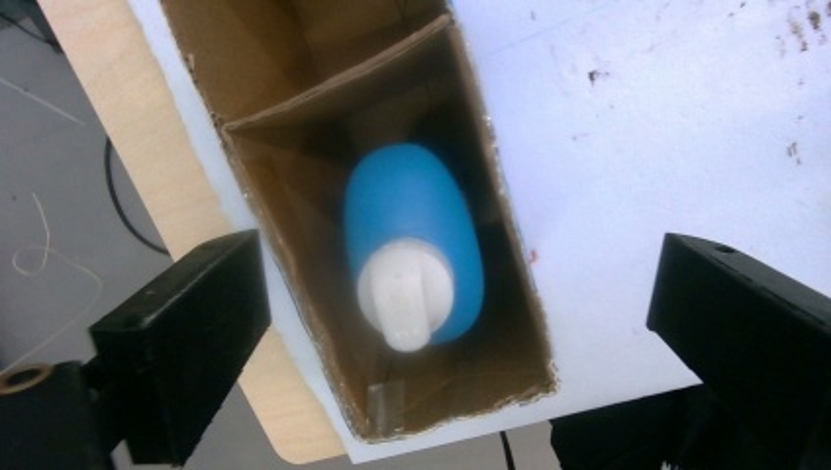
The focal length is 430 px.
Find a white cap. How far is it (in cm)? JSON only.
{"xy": [404, 279], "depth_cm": 13.5}
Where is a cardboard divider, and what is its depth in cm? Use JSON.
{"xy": [469, 375], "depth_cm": 21.6}
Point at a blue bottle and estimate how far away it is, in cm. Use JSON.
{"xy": [414, 253], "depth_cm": 14.0}
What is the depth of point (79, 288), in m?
1.223
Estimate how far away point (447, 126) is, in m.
0.311
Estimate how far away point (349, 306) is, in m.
0.223
